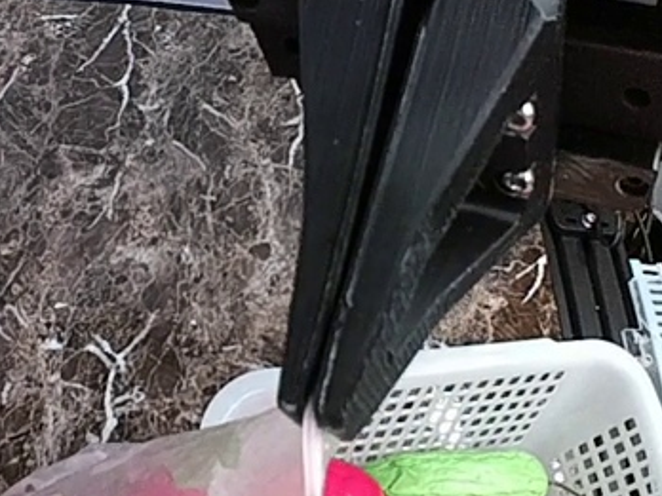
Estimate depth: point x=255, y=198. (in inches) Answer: 20.4 inches.
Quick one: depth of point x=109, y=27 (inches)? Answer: 23.8 inches.
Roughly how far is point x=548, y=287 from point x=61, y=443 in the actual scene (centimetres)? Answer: 38.6 centimetres.
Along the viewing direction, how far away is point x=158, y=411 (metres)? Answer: 0.407 metres.
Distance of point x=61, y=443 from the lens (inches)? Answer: 14.9 inches.
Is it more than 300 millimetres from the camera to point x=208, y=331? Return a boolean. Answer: True
